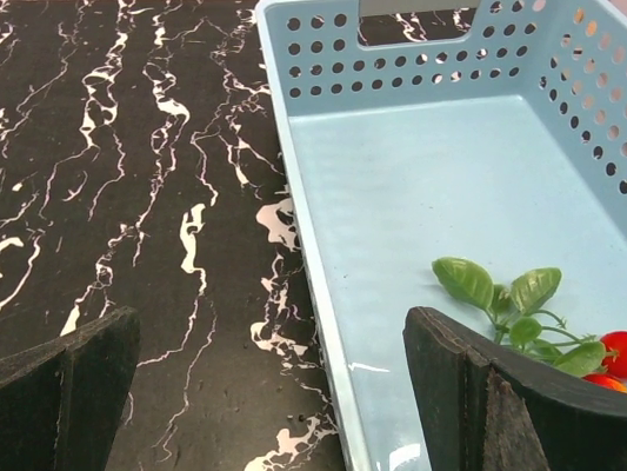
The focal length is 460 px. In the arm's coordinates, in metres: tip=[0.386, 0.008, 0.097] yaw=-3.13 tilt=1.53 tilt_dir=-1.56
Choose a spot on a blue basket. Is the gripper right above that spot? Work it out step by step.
Blue basket: at (522, 158)
Going straight down, the gripper lands at: (279, 408)
Gap right in the picture ≈ 0.164 m
Gap up in the picture ≈ 0.165 m
Picture right, in the arm's axes = (cos(yaw), sin(yaw)) = (cos(-3.13), sin(-3.13)) = (-1.000, -0.012)
Picture up, in the arm's axes = (-sin(yaw), cos(yaw)) = (0.012, -1.000)
Move = gap right * picture right + gap up * picture up = 0.164 * (-1.000, -0.012) + 0.165 * (0.012, -1.000) = (-0.162, -0.167) m
Goal = tip + move = (0.386, 0.008) + (-0.162, -0.167) = (0.224, -0.159) m
Length of the move = sqrt((-0.162)^2 + (-0.167)^2) = 0.233 m
Lined up (within 0.02 m)? 0.233 >= 0.02, so no
